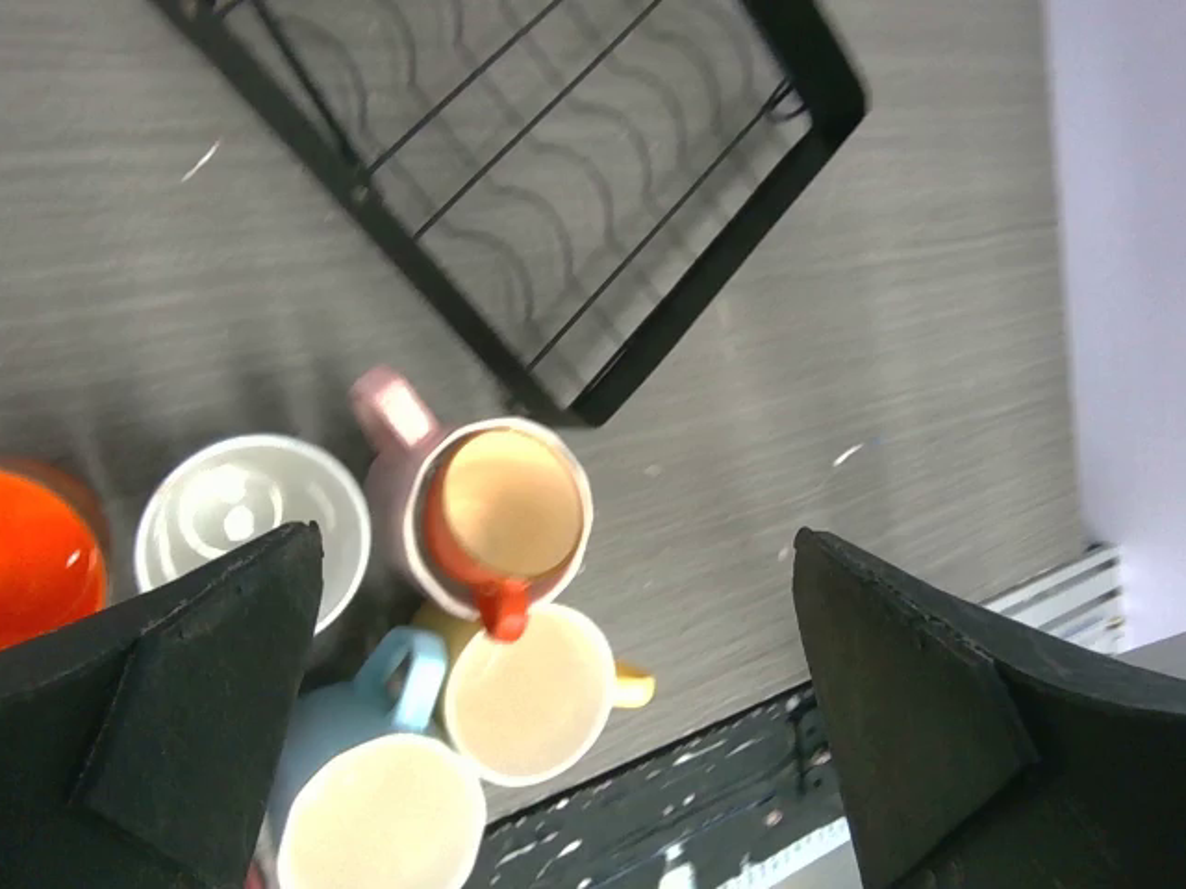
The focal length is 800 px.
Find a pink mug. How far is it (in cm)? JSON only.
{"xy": [456, 476], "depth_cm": 31.1}
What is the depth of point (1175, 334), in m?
0.651
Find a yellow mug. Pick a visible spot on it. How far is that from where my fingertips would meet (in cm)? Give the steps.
Where the fingertips would meet: pixel (555, 545), depth: about 14.9 cm
Yellow mug: pixel (538, 686), depth: about 35.7 cm
Ahead = object depth - fingertip depth = 35.7 - 14.9 = 20.8 cm
Right of the fingertips: about -1.1 cm
Down from the fingertips: about 8.8 cm
Distance = sqrt(ahead^2 + right^2 + down^2) = sqrt(20.8^2 + (-1.1)^2 + 8.8^2) = 22.6 cm
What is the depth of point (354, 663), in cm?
41.4
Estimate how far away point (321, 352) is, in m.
0.402
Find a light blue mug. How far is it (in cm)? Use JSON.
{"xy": [375, 797], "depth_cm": 31.2}
